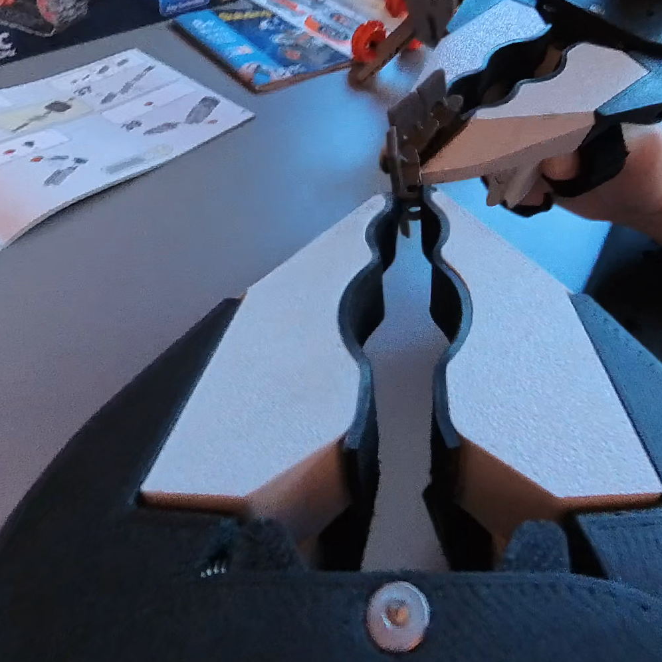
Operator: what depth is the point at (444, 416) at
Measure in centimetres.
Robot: 8 centimetres from the camera.
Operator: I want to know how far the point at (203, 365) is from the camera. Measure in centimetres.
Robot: Maybe 9 centimetres.
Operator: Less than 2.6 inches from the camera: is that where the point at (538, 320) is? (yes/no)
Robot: no
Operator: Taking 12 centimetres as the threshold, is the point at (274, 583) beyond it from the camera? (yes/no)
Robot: no
